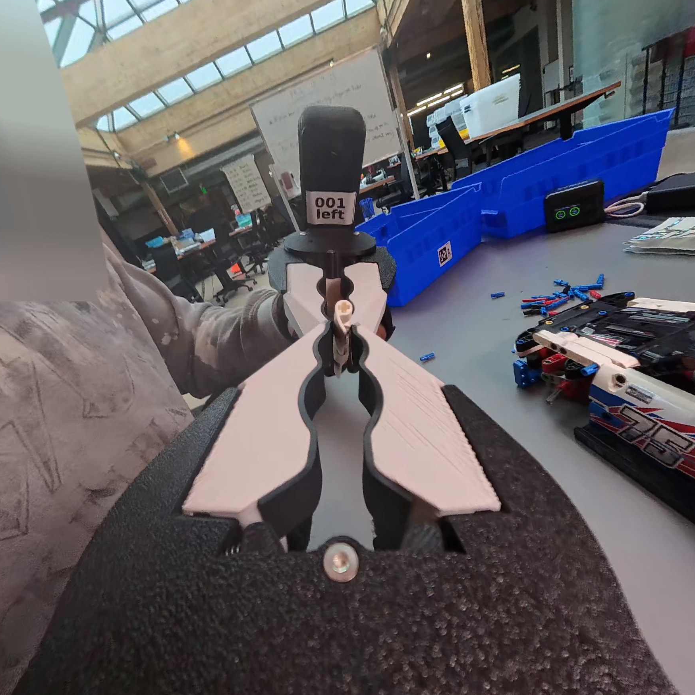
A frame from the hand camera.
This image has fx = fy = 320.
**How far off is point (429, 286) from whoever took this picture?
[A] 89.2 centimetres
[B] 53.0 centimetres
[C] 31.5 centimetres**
B

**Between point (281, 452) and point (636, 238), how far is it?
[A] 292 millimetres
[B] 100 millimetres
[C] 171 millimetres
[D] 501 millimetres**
D

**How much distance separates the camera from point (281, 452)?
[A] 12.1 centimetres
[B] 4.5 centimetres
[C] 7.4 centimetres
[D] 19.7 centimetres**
C

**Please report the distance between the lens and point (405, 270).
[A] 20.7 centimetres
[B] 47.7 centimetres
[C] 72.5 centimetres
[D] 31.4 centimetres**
B

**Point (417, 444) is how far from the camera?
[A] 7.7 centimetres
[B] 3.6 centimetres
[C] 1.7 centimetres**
A

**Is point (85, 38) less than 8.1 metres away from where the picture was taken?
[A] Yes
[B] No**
A

